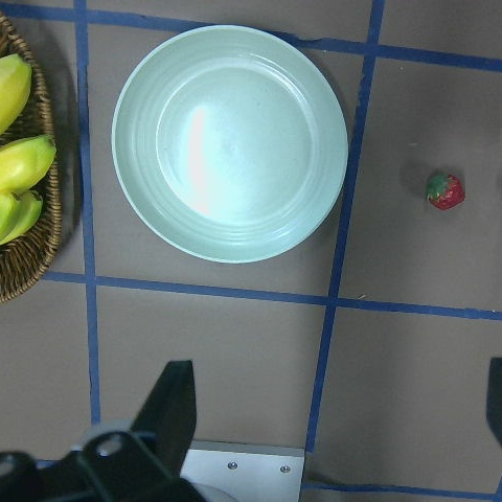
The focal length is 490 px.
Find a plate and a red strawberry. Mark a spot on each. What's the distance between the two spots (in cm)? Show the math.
Plate: pixel (230, 136), depth ≈ 42.4 cm
Red strawberry: pixel (445, 187), depth ≈ 42.5 cm
Difference across the image ≈ 19.1 cm
Depth difference = 42.5 - 42.4 = 0.1 cm
Total distance = √(difference across the image² + depth difference²) = √(19.1² + 0.1²) = 19.1 cm
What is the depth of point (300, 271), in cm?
47.9
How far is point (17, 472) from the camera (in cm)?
9.1
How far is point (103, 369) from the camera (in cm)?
51.5
